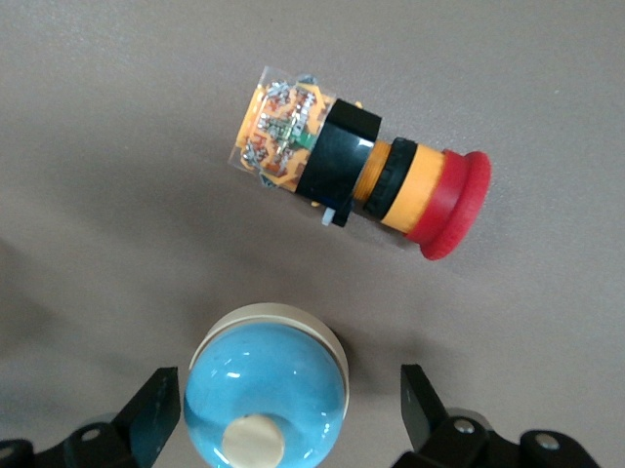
The spot at pixel (535, 230) lies at roughly 14.4 cm from the camera.
The spot at pixel (188, 132) and the spot at pixel (275, 96) sit about 4.5 cm from each other.
The distance from the camera to the spot at pixel (137, 250) comes out to 15.0 cm.
